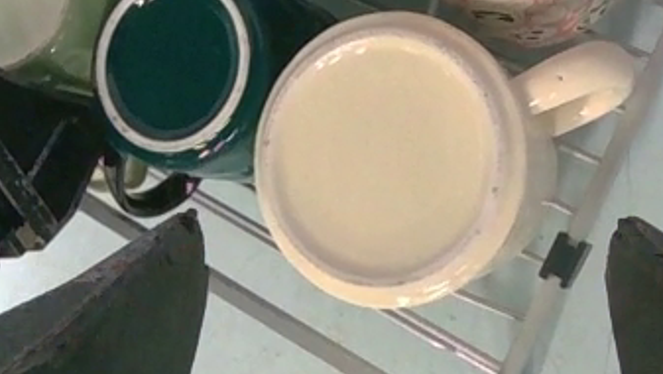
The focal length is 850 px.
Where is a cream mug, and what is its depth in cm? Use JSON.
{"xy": [402, 144], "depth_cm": 28.8}
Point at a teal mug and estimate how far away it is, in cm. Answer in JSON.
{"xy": [205, 34], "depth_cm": 32.0}
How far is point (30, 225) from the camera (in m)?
0.294
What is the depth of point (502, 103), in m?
0.277
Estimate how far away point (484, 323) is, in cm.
40.1
